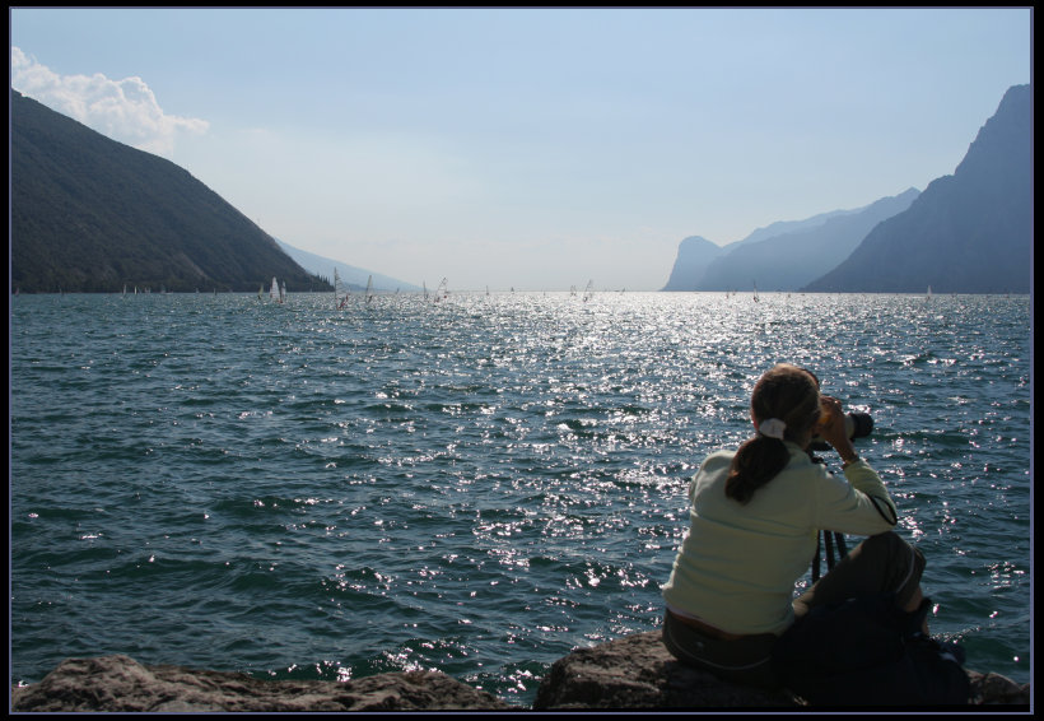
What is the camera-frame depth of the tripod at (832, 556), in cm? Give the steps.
Edge pixels: (826, 530), (813, 584)
Physical span across the line of sight ≈ 36.5 cm
Apparent span = √((826 - 813)² + (584 - 530)²) = 56 px
Focal length ≈ 690 px
Depth = focal length · physical span / apparent span = 690 · 36.5 / 56 = 449.7 cm
